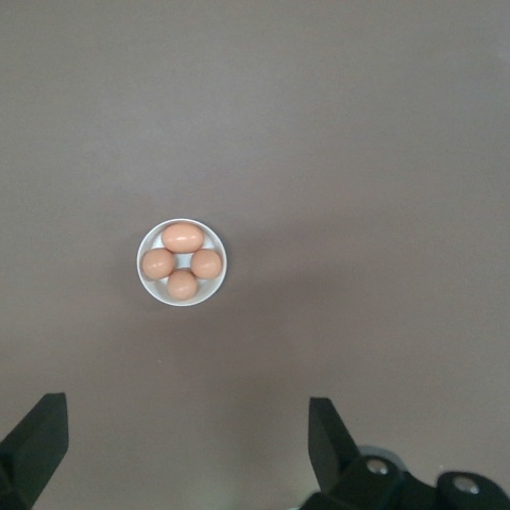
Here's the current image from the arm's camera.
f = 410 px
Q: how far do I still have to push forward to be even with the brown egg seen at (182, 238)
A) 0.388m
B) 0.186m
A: A)
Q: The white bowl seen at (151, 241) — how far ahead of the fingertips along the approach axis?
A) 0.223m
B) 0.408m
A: B)
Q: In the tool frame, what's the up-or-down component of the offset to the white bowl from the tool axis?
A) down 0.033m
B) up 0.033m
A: B)
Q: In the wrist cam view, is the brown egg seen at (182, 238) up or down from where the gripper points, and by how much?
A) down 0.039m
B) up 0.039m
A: B)
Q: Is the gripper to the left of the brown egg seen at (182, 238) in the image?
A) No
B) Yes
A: A)
